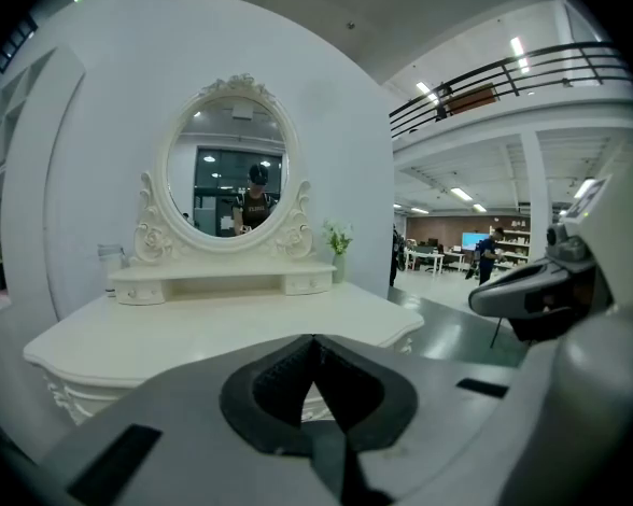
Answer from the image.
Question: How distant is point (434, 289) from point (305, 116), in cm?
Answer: 365.7 cm.

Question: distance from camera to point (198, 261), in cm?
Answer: 46.7 cm.

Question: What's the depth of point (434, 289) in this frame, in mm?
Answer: 2913 mm.

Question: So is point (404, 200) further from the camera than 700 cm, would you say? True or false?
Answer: False.

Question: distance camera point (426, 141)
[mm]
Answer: 2011 mm.

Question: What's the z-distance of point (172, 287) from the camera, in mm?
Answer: 399 mm.

